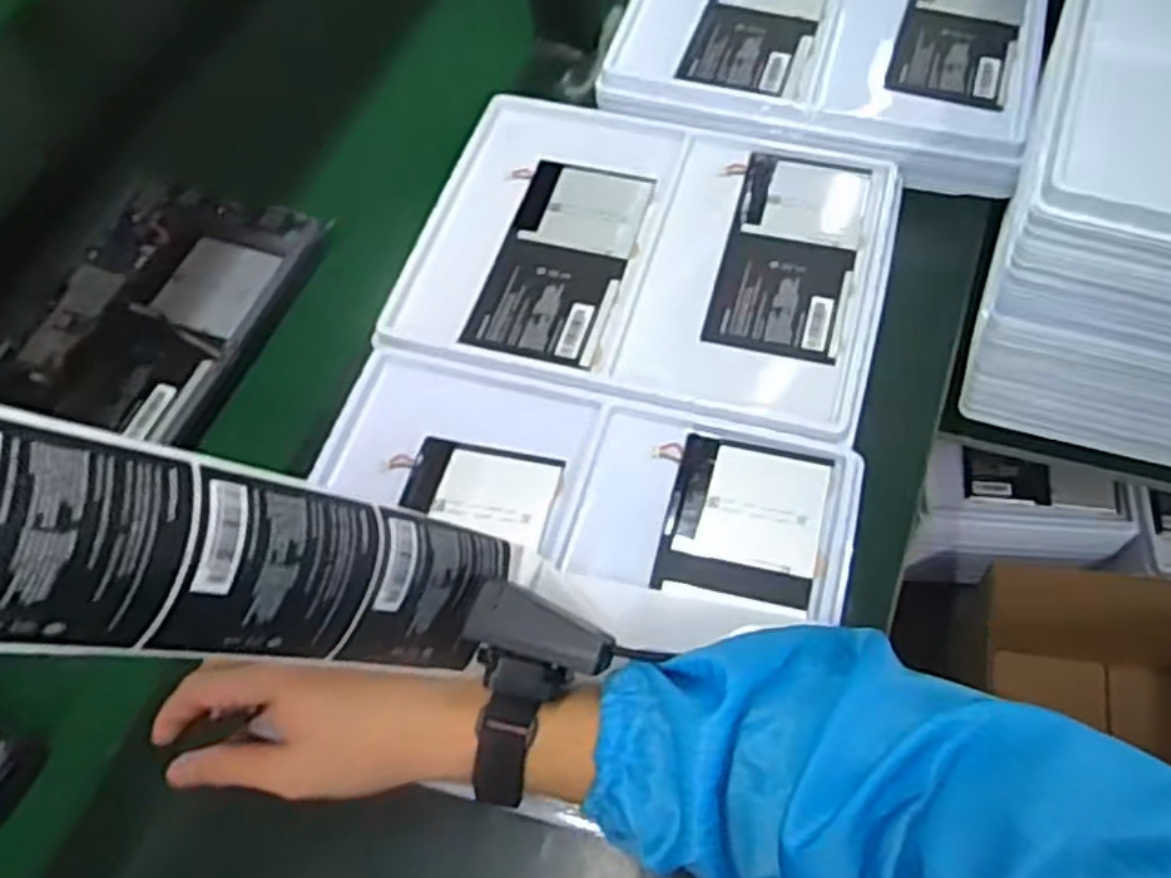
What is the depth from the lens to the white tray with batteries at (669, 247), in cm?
62.8
